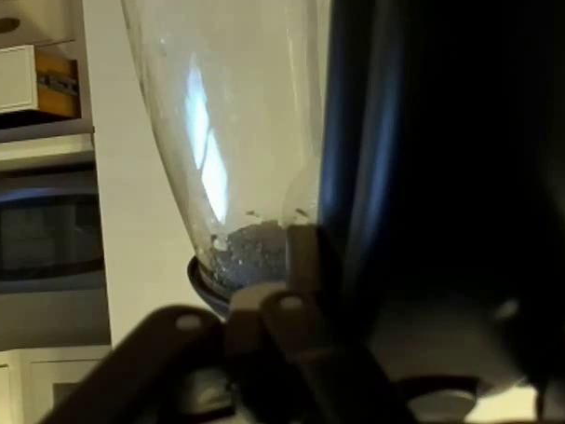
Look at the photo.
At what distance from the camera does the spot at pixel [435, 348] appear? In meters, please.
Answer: Estimated at 0.12 m.
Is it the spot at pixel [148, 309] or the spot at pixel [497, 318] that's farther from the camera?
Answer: It's the spot at pixel [148, 309].
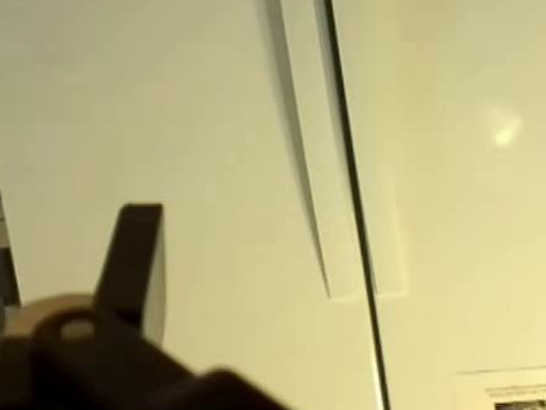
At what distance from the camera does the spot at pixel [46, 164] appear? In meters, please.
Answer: Estimated at 1.23 m.
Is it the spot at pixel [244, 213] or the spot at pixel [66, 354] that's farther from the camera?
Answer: It's the spot at pixel [244, 213].
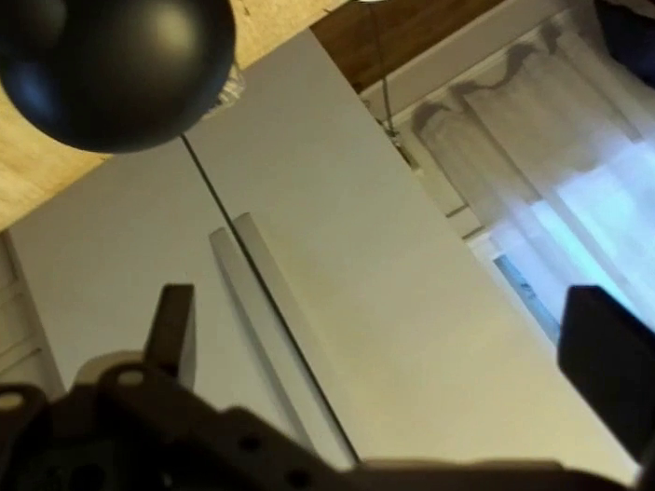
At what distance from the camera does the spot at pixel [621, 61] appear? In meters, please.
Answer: Estimated at 2.16 m.
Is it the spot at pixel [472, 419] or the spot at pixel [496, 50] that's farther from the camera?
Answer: It's the spot at pixel [496, 50].
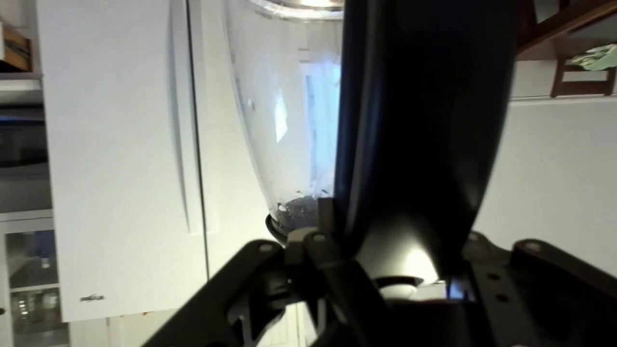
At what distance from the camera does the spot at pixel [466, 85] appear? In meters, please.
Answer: Estimated at 0.09 m.
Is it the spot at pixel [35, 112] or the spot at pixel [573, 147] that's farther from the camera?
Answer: It's the spot at pixel [573, 147].
